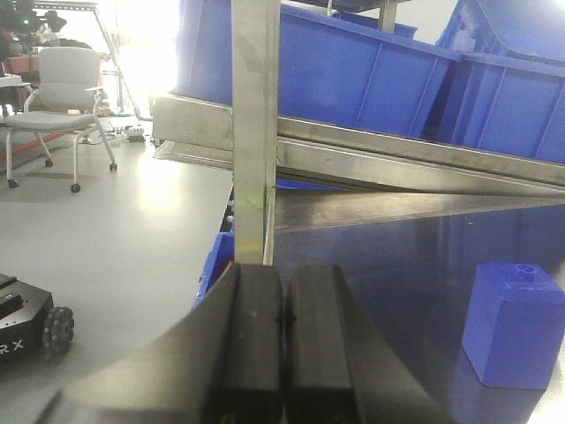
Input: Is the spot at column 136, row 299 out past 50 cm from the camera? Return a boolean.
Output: True
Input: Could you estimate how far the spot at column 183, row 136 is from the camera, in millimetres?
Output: 652 mm.
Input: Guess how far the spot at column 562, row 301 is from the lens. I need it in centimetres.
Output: 26.2 cm.
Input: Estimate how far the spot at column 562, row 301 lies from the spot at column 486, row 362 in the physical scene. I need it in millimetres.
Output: 59 mm.
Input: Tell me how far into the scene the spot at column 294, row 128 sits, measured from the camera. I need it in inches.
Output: 25.6 in.
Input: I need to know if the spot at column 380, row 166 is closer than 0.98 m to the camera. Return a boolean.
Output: True
